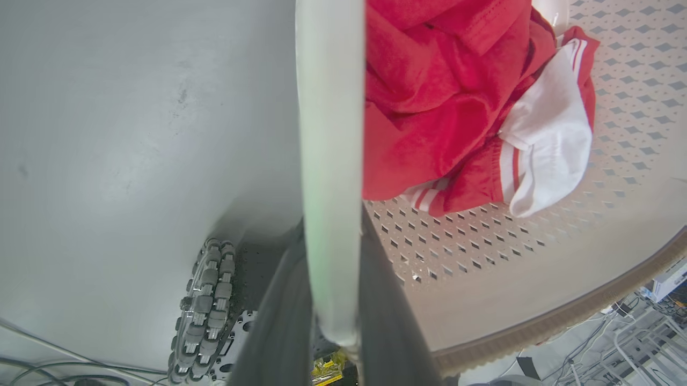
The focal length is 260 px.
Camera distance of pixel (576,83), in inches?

7.9 inches

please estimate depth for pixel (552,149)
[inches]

7.9 inches

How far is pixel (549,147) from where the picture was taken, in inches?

7.9 inches

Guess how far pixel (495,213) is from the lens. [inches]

8.8 inches

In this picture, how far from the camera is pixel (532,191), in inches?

8.2 inches

